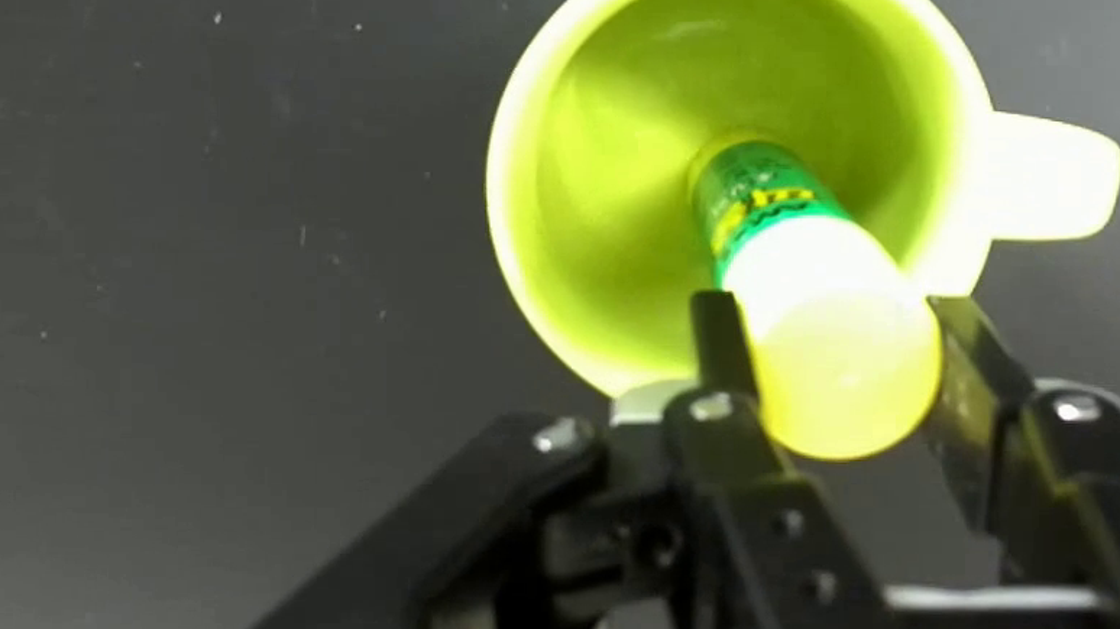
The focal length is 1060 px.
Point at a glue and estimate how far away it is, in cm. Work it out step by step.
Location: (837, 315)
Edges: (743, 315), (895, 263)
Apparent span = √((895 - 743)² + (315 - 263)²) = 161 px
Real span ≈ 2.5 cm
Distance from the camera = focal length · real span / apparent span = 1060 · 2.5 / 161 = 16.5 cm
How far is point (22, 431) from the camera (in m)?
0.290
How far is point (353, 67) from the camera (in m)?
0.268
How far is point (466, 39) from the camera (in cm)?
26.7
